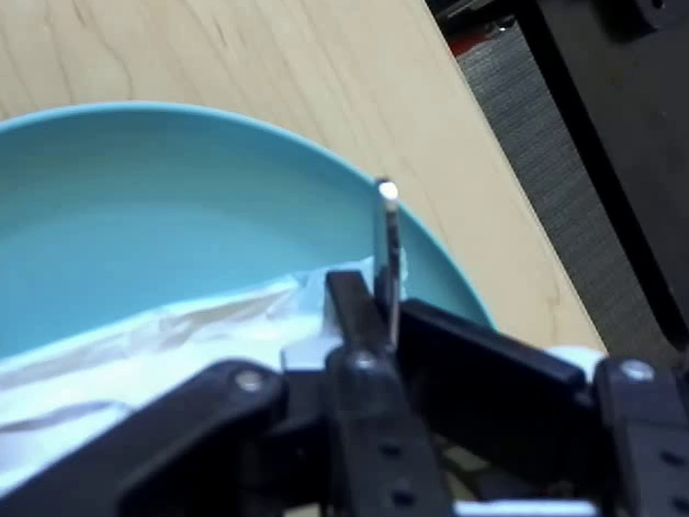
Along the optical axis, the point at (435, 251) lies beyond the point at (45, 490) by eight inches.
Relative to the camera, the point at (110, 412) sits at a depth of nine inches.
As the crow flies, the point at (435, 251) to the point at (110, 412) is five inches.
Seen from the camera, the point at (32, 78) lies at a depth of nine inches.
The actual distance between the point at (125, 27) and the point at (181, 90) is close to one inch.
